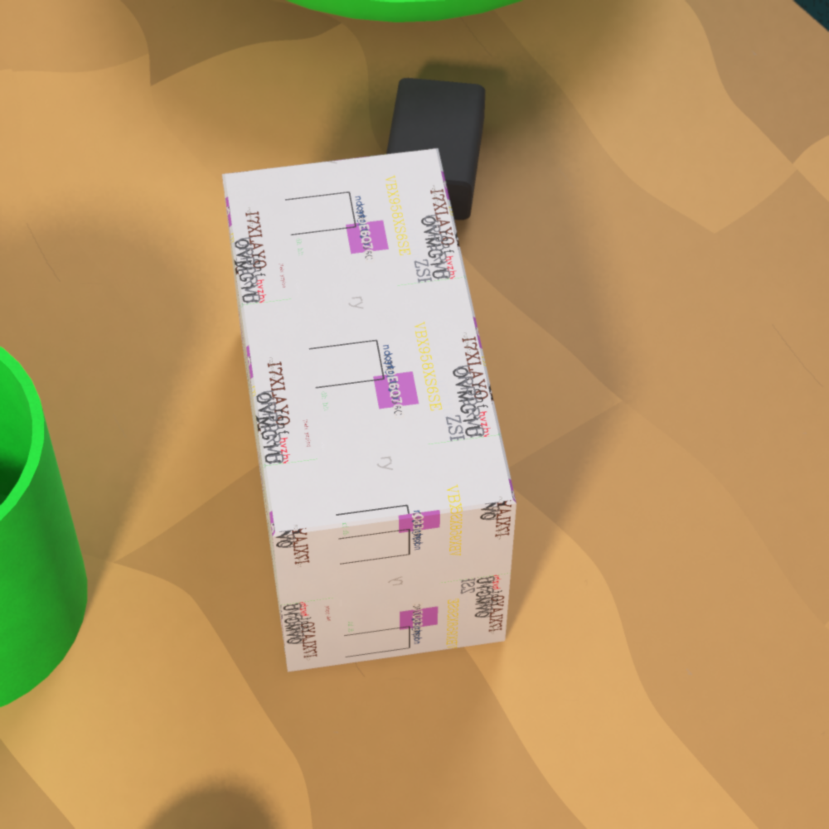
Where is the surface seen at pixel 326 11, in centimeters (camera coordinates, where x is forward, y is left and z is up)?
(68.0, 3.0, 13.6)

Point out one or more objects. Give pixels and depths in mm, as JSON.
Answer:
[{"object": "charger", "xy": [444, 128], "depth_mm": 664}]

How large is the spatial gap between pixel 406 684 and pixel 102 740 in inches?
3.41

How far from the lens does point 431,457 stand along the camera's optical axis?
523 millimetres

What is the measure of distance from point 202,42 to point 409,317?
8.19 inches

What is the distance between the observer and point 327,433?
52.7cm

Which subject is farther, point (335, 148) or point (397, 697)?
point (335, 148)

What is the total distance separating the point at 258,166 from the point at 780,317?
181 mm

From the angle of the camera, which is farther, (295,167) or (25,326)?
(25,326)

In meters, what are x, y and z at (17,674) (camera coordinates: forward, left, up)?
(0.560, 0.110, -0.072)

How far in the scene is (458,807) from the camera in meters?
0.551

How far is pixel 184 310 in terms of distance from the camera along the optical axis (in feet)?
2.120

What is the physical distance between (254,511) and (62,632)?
2.77 inches

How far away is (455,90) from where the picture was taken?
673 mm

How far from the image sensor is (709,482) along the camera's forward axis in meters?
0.610

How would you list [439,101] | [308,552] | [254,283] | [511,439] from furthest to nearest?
1. [439,101]
2. [511,439]
3. [254,283]
4. [308,552]

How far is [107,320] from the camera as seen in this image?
2.113ft

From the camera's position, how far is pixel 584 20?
2.359 ft
